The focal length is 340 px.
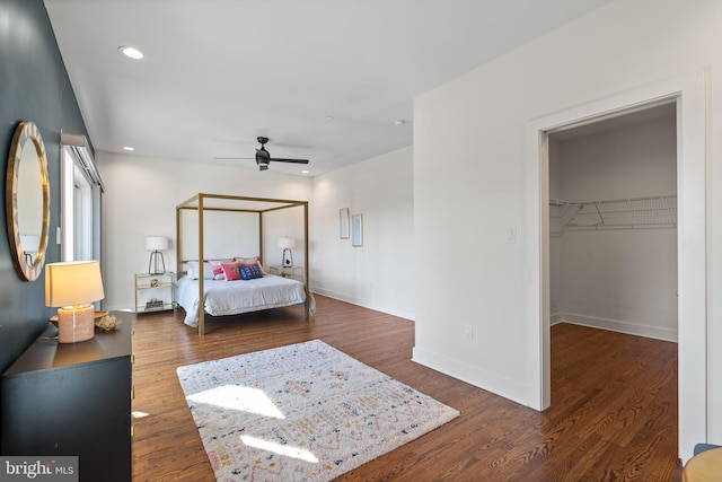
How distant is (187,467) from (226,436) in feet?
0.98

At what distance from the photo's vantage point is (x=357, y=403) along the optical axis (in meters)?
2.54

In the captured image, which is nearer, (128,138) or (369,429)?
(369,429)

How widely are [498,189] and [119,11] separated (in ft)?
9.37

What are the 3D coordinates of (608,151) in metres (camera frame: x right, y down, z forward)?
(3.30, -1.19, 4.52)

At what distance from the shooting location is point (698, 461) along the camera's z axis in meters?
0.94

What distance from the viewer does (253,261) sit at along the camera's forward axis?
6.18 metres

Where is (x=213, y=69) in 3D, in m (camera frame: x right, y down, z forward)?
(-1.23, -1.44, 2.83)

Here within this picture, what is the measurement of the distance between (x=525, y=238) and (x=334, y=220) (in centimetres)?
481

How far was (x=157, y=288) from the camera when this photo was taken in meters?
5.68

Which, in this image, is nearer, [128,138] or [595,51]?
[595,51]

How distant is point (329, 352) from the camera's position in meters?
3.67

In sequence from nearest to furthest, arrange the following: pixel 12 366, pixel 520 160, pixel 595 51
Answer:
pixel 12 366 → pixel 595 51 → pixel 520 160

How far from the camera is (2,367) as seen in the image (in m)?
1.32

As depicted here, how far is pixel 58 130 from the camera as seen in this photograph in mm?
2461

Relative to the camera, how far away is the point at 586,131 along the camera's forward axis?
4.48m

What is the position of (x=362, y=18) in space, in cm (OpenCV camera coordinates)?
(1, -144, 220)

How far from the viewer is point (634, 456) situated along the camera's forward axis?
1.91m

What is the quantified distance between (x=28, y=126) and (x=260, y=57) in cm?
160

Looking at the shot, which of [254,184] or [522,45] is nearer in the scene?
[522,45]

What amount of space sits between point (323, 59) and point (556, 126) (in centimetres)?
182

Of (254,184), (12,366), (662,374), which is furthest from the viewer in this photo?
(254,184)

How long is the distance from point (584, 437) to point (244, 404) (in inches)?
90.9
